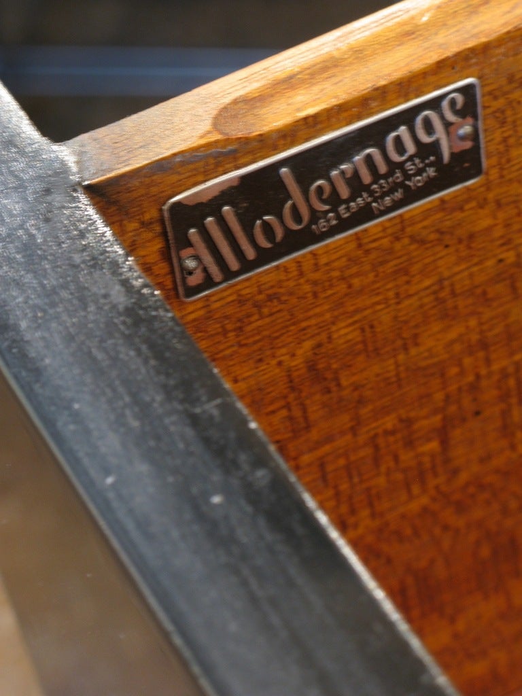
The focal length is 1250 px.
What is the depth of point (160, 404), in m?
0.125
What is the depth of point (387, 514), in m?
0.210
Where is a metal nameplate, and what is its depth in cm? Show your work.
Pixel: (325, 187)
Endpoints: (172, 255), (478, 121)
Size in pixels = sqrt((478 - 172)^2 + (255 - 121)^2) = 334 px
Physical size ≈ 4.7 cm
Depth = focal length * physical size / size in pixels = 1250 * 4.7 / 334 = 17.6 cm
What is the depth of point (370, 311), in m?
0.191
